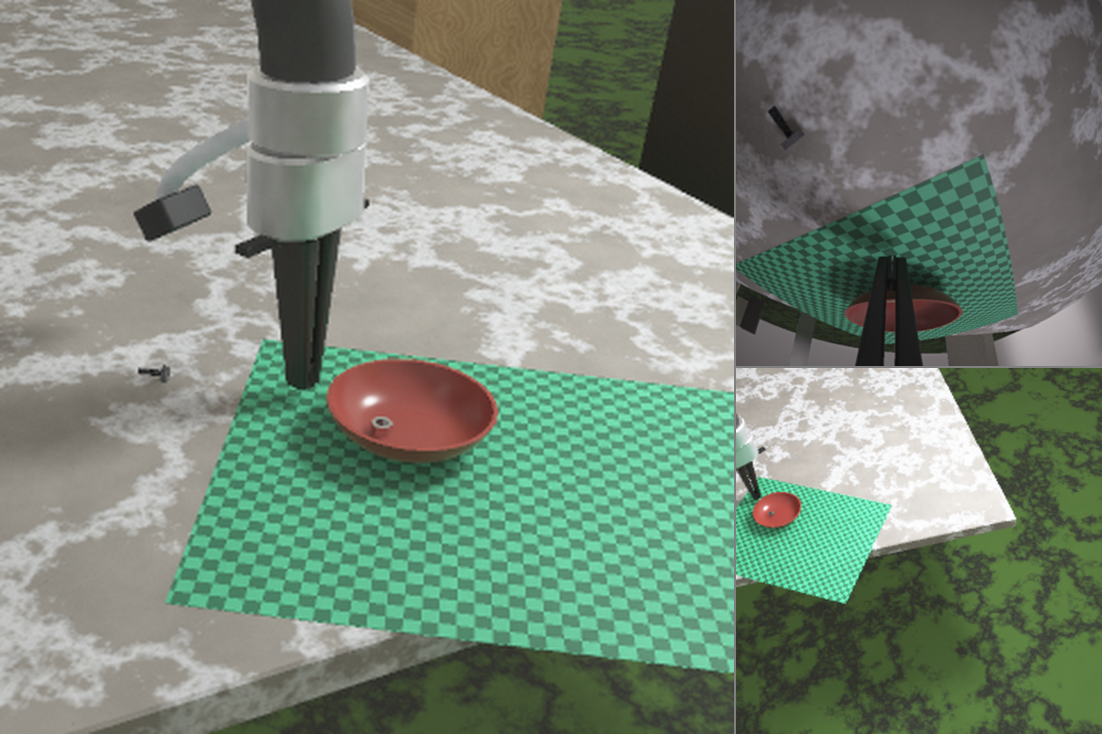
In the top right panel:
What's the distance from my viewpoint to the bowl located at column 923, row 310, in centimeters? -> The depth is 19 centimeters.
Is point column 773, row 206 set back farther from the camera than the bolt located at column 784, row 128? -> yes
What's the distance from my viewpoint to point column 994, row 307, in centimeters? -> Around 23 centimeters.
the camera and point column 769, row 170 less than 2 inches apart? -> no
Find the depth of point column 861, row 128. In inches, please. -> It's roughly 3 inches from the lens.
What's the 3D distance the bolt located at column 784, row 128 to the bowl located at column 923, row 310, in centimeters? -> 21 centimeters
